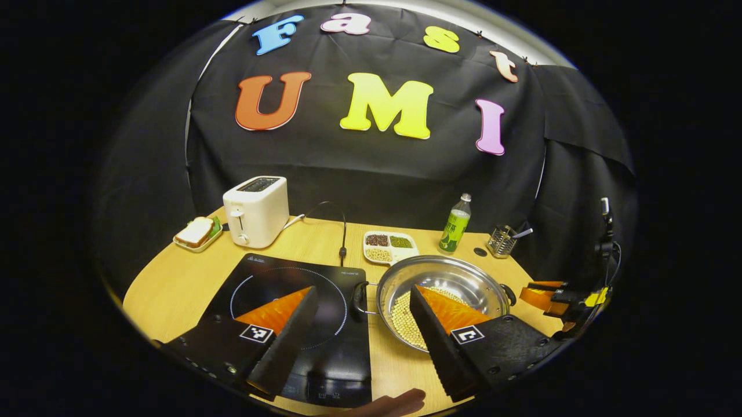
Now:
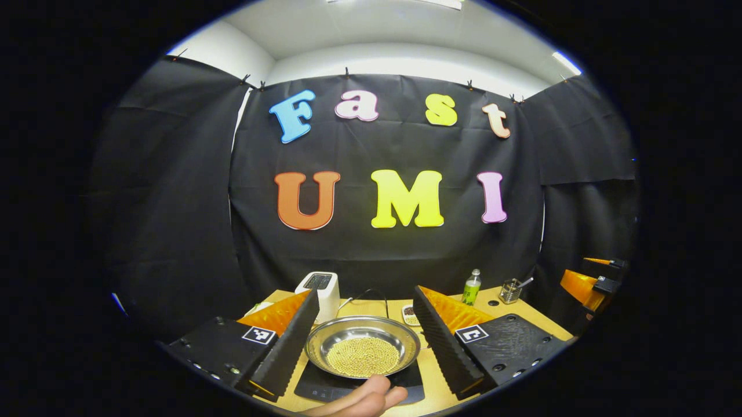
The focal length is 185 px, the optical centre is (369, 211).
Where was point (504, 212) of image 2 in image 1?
[502, 146]
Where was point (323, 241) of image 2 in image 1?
[280, 143]
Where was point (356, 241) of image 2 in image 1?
[319, 143]
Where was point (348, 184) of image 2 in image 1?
[319, 83]
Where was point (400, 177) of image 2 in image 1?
[383, 82]
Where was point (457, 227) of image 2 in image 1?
[445, 146]
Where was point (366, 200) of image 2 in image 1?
[338, 99]
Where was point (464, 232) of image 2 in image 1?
[452, 153]
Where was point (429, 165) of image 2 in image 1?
[420, 77]
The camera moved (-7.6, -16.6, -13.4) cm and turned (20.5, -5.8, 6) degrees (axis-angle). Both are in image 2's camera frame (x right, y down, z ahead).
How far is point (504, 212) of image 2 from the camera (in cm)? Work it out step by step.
Same point in image 1: (502, 146)
Lens distortion: too large to triangulate
Depth by eye ≈ 77.7 cm
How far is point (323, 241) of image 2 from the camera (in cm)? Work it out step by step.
Same point in image 1: (280, 143)
Lens distortion: too large to triangulate
Depth by eye ≈ 80.8 cm
